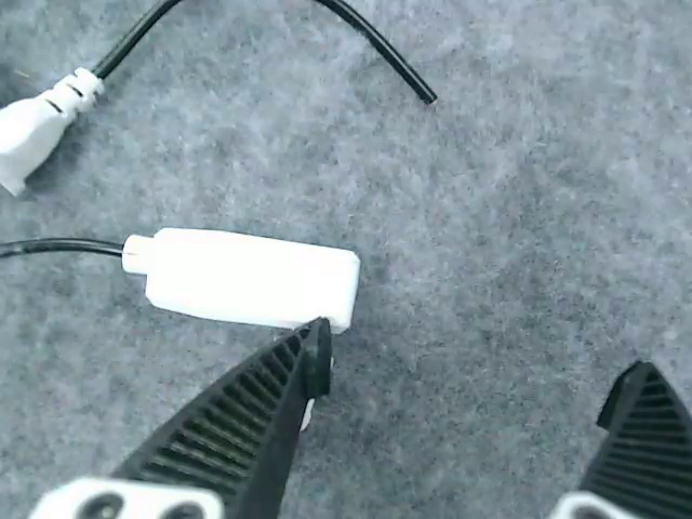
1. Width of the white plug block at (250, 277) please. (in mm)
Around 23 millimetres across.
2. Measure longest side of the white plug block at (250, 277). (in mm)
I'd guess 63 millimetres.
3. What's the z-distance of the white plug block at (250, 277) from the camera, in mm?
About 131 millimetres.
